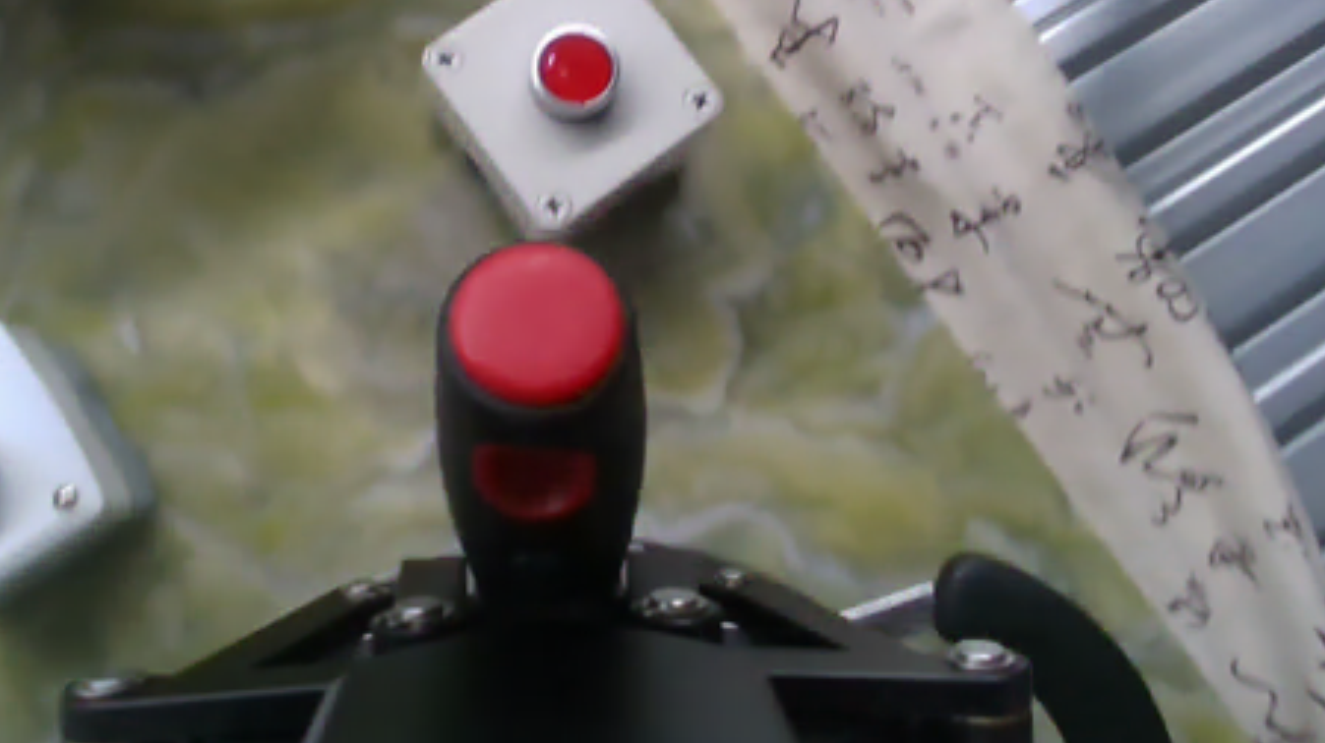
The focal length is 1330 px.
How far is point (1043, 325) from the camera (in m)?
0.507
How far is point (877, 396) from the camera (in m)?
0.501
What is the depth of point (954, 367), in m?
0.505
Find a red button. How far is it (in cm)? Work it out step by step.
Location: (576, 66)
Edge pixels: (535, 70), (615, 70)
Size in the image = 615 − 535 = 80 px
True size ≈ 2.5 cm
Distance = focal length × true size / size in the image = 1330 × 2.5 / 80 = 41.6 cm
